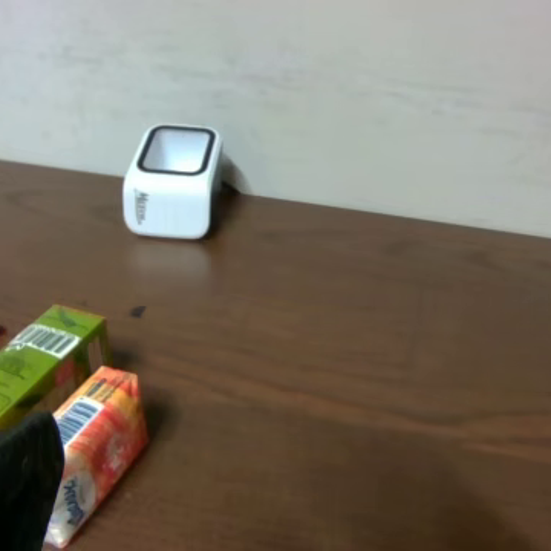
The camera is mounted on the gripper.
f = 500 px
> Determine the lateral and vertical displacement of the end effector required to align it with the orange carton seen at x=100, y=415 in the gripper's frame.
It's 100 mm left and 91 mm down.
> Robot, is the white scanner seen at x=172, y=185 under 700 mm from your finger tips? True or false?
True
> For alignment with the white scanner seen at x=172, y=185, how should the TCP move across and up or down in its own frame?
Move 132 mm left and 52 mm down.
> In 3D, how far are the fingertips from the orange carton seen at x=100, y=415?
Close to 179 mm.
